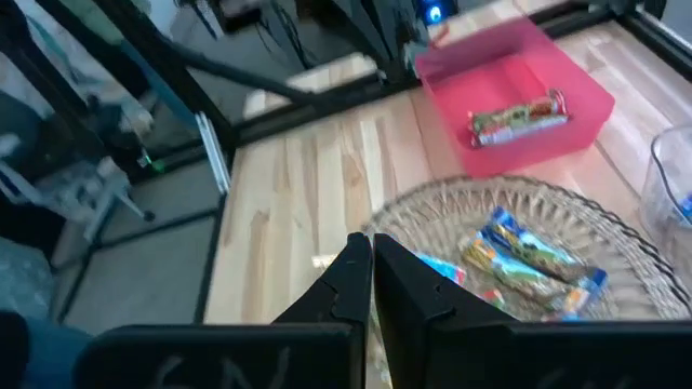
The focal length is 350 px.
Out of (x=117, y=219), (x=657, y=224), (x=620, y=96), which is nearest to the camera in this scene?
(x=657, y=224)

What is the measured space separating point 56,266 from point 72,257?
12.3cm

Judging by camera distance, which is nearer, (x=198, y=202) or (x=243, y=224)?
(x=243, y=224)

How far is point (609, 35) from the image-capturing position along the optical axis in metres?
0.56

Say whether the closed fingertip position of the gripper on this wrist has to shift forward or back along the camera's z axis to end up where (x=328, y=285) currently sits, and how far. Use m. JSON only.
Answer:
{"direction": "back", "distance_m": 0.038}

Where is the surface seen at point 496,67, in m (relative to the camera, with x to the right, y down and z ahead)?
(0.267, -0.217, 0.608)

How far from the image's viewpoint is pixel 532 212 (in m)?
0.43

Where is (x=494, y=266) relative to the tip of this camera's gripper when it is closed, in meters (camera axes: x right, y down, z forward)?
(0.156, 0.063, 0.276)

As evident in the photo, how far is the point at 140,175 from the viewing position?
31.38 inches

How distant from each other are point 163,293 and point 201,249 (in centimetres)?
27.0

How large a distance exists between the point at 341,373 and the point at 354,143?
605 millimetres

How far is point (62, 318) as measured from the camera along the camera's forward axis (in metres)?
1.88

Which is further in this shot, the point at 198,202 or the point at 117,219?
the point at 117,219

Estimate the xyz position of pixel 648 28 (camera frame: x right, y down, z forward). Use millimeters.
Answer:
(455, -244, 519)

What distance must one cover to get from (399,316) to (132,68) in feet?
11.89

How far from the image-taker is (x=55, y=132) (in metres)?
1.89

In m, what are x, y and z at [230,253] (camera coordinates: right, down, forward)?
(-0.185, 0.101, 0.579)

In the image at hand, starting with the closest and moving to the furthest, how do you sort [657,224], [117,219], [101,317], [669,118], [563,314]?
[563,314], [657,224], [669,118], [101,317], [117,219]

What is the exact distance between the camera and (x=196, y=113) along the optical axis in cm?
66.8

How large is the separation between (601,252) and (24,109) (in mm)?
2688

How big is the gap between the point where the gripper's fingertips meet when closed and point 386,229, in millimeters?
388

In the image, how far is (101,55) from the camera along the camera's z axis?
2.77 metres

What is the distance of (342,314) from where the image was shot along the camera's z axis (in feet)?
0.20

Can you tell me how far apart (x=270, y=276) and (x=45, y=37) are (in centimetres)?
296.9

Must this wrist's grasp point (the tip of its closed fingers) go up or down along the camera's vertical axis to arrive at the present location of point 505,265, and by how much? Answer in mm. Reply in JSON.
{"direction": "down", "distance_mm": 61}

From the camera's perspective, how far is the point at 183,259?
5.924 ft

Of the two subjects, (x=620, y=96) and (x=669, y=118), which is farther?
(x=620, y=96)
